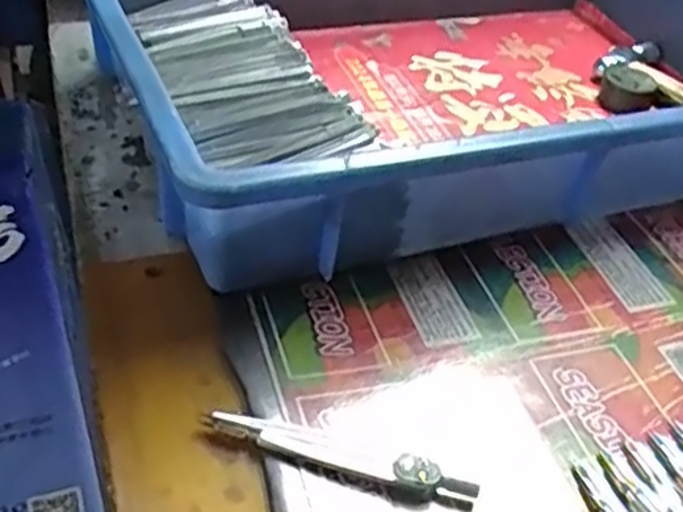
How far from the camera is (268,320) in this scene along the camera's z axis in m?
0.390

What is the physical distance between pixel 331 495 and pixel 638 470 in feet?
0.421

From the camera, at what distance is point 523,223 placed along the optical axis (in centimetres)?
45.1

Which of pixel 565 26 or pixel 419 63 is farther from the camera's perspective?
pixel 565 26

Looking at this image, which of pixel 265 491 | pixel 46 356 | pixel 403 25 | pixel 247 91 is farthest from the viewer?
pixel 403 25

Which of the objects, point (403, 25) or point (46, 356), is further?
point (403, 25)

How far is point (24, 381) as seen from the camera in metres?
0.560

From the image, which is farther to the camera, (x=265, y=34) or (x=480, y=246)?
(x=265, y=34)

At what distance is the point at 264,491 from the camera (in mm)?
326

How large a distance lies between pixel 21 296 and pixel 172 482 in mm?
347

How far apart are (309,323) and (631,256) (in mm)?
190

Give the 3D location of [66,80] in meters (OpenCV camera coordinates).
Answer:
(-0.179, -0.114, 0.542)

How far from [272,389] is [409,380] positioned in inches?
2.41

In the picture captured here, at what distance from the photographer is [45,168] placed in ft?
2.247

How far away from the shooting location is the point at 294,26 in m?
0.592

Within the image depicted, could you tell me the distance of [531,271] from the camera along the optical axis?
440mm

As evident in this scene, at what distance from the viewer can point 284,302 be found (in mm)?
400

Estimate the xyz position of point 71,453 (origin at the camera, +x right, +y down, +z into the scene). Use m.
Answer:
(-0.161, 0.118, 0.512)

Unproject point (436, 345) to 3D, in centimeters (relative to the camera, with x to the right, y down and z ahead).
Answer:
(4.5, 4.2, 39.4)

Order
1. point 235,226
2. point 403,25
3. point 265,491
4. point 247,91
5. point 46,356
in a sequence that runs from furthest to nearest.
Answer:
point 403,25 → point 46,356 → point 247,91 → point 235,226 → point 265,491

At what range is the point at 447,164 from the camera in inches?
15.03

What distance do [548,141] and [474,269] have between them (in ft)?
0.260

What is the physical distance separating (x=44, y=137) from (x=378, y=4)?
28.4cm
